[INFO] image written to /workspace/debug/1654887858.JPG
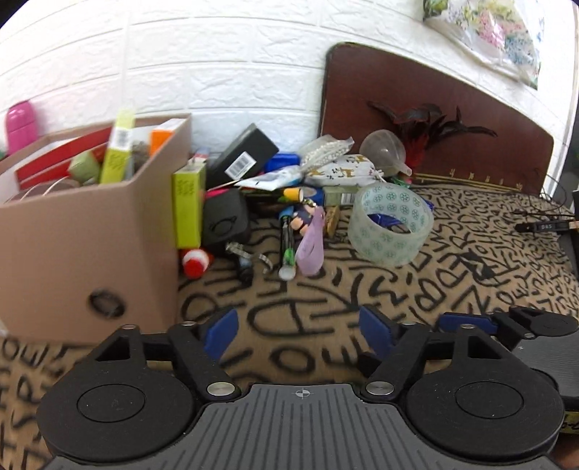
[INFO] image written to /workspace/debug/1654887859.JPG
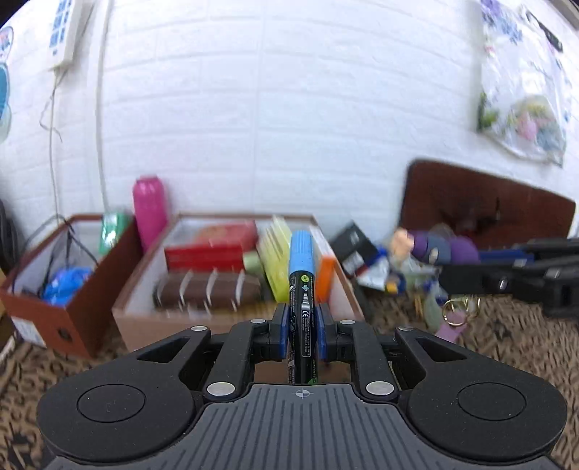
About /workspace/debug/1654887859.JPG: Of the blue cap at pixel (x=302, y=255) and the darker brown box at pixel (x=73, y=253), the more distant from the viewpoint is the darker brown box.
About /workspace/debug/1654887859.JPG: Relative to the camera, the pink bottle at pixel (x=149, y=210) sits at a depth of 0.442 metres.
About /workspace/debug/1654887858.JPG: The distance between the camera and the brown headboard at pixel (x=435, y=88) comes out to 0.417 metres.
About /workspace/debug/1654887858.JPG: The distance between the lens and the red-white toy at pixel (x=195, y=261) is 0.218 metres.
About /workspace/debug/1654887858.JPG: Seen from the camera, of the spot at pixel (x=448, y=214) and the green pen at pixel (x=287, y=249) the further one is the spot at pixel (x=448, y=214).
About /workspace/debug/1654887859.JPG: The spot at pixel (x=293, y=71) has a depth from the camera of 0.424 metres.
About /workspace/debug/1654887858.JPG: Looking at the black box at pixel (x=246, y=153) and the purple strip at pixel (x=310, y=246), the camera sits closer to the purple strip.
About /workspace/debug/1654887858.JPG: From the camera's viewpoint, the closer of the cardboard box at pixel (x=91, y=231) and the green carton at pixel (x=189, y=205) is the cardboard box.
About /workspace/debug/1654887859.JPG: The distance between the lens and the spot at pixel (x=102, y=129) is 0.405 metres.
